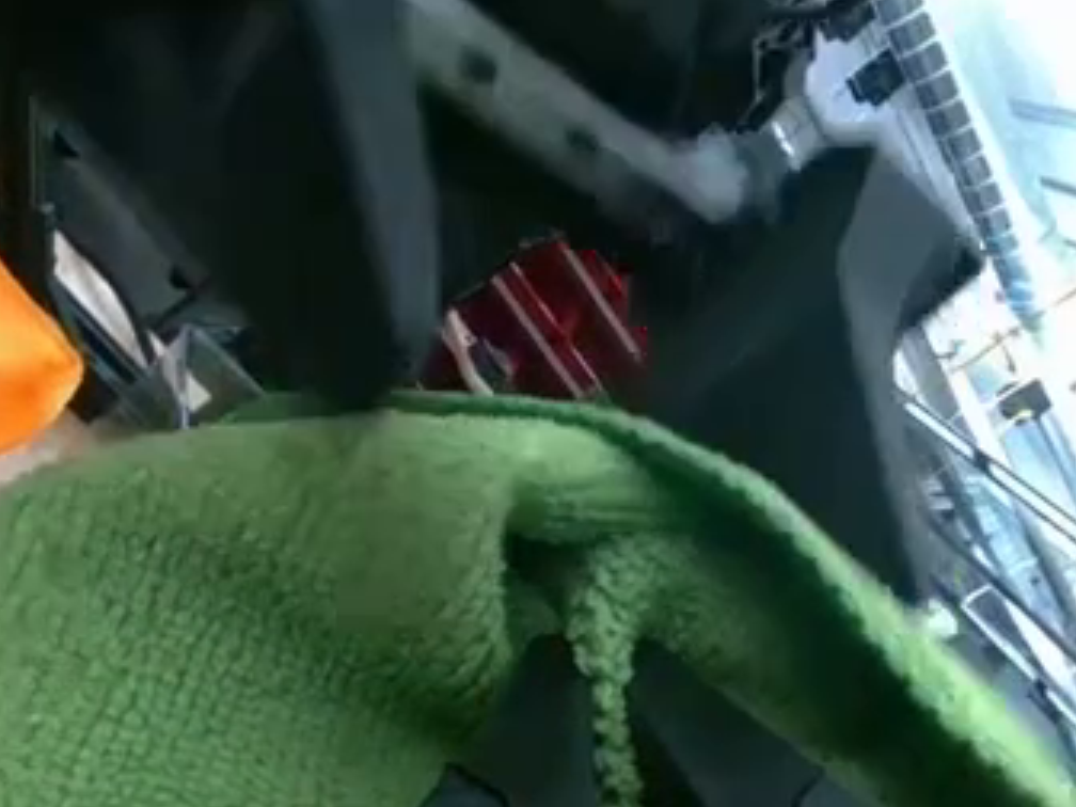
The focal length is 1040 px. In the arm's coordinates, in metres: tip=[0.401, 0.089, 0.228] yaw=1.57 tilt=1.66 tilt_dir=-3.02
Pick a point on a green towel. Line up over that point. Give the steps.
Green towel: at (571, 610)
Going straight down, the gripper lands at: (602, 674)
Offset right in the picture ~ -0.009 m
Offset up in the picture ~ -0.005 m, after correcting for the viewing angle (in raw pixels, the point is above the landing spot)
Picture right, in the arm's axes = (cos(yaw), sin(yaw)) = (cos(1.57), sin(1.57)) = (0.001, 1.000)
Picture up, in the arm's axes = (-sin(yaw), cos(yaw)) = (-1.000, 0.001)
Move = offset right * picture right + offset up * picture up = -0.009 * (0.001, 1.000) + (-0.005) * (-1.000, 0.001) = (0.005, -0.009) m
Target = tip + move = (0.401, 0.089) + (0.005, -0.009) = (0.406, 0.080) m
Length of the move = sqrt(0.005**2 + (-0.009)**2) = 0.010 m
Lined up already (within 0.02 m)? 0.010 < 0.02, so yes
